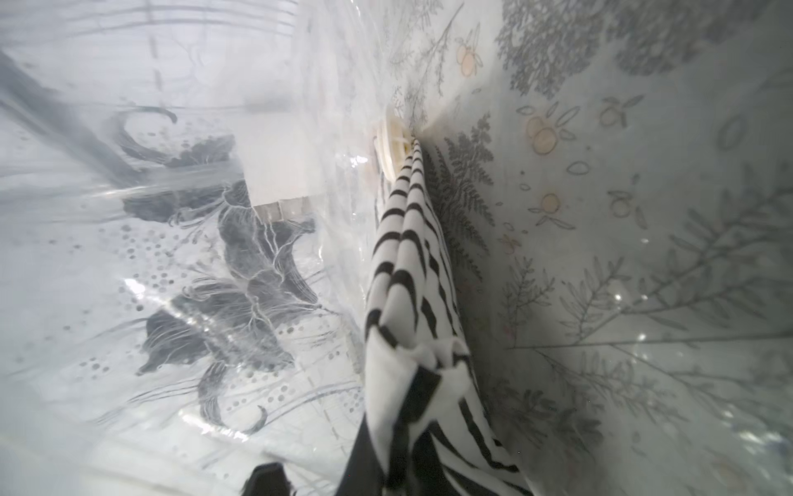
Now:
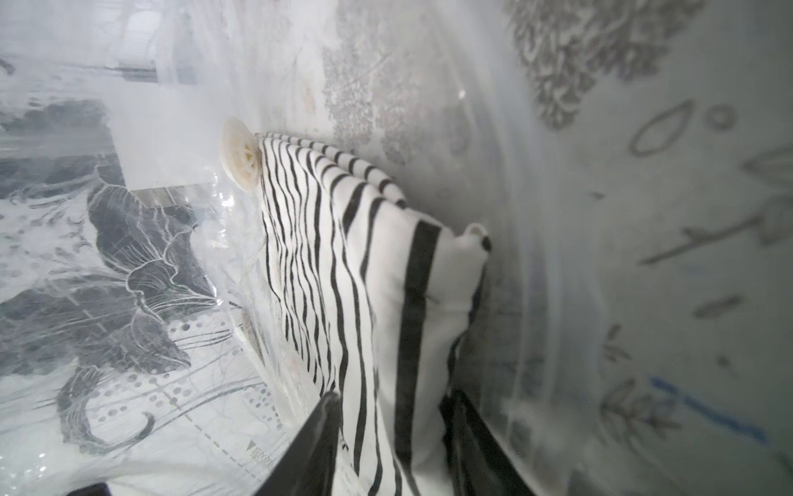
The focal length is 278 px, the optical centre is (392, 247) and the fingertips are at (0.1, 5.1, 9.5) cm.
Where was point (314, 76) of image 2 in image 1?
[483, 28]
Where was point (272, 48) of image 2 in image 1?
[412, 27]
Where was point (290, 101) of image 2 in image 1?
[434, 75]
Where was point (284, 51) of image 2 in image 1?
[432, 22]
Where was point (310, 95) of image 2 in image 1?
[472, 53]
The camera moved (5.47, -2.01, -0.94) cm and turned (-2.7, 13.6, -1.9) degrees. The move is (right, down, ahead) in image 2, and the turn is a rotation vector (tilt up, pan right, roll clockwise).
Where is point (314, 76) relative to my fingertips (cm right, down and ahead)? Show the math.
In image 1: (483, 28)
Lens distortion: small
Without the rotation = (483, 28) rotated by (2.7, -13.6, 1.9) degrees = (423, 20)
Parallax in x = 423 - 314 = 109 px
Pixels from centre = 423 - 392 = 31 px
Depth = (focal length × move right - pixels from centre × move ahead) / parallax = (278 × 5.47 - 31 × (-0.94)) / 109 = (1520.66 - (-29.14)) / 109 = 1549.8 / 109 = 14.2 cm
Right of the camera ≈ -4.0 cm
Down from the camera ≈ -8.2 cm
Offset = (right, down, depth) - fingertips = (-4.0, -8.2, 14.2) - (0.1, 5.1, 9.5) = (-4.1, -13.3, 4.7) cm
Between the fingers? no
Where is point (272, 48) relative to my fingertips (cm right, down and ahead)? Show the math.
In image 1: (412, 27)
Lens distortion: small
Without the rotation = (412, 27) rotated by (2.7, -13.6, 1.9) degrees = (353, 3)
Parallax in x = 353 - 272 = 81 px
Pixels from centre = 353 - 392 = -39 px
Depth = (focal length × move right - pixels from centre × move ahead) / parallax = (278 × 5.47 - (-39) × (-0.94)) / 81 = (1520.66 - 36.66) / 81 = 1484 / 81 = 18.3 cm
Right of the camera ≈ -7.9 cm
Down from the camera ≈ -12.2 cm
Offset = (right, down, depth) - fingertips = (-7.9, -12.2, 18.3) - (0.1, 5.1, 9.5) = (-8.0, -17.3, 8.8) cm
Between the fingers? no
